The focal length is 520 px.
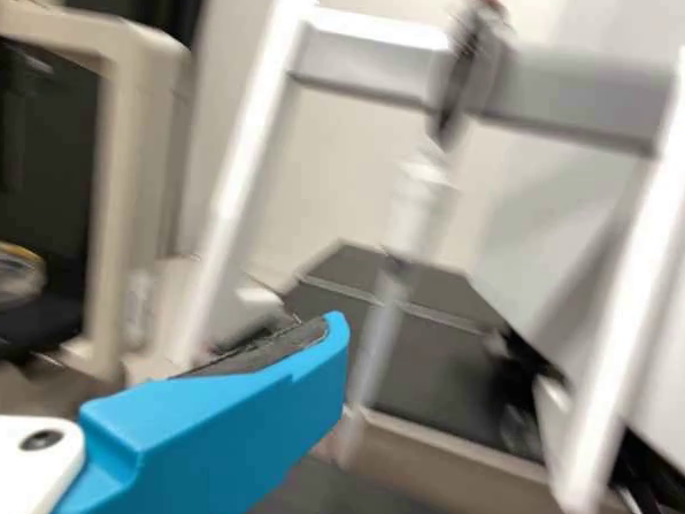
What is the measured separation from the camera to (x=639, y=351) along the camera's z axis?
12.22 inches

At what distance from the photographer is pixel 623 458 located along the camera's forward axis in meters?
0.356

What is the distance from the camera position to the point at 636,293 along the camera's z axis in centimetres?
31.2

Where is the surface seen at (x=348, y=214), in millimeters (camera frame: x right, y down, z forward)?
(14, -96, 1161)

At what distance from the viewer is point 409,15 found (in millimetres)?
1022

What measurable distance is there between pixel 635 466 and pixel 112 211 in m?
0.381

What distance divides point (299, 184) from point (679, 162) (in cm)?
92.5

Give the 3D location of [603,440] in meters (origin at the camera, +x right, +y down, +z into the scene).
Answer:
(0.155, 0.109, 0.310)

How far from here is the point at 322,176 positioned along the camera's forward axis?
1.159 metres

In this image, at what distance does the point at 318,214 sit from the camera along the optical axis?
1178 millimetres

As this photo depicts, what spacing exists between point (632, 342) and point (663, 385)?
0.032 meters

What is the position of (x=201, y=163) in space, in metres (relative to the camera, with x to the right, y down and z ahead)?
(-0.333, -0.220, 1.222)

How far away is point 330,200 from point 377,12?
0.396m

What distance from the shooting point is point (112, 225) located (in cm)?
33.2

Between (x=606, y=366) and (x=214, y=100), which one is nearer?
(x=606, y=366)

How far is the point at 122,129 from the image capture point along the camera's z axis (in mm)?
308

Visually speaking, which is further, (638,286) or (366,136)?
(366,136)

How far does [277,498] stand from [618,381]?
0.684 feet

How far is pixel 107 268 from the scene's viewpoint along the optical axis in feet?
1.116

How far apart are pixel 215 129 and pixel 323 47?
2.933ft

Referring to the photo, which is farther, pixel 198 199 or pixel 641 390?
pixel 198 199
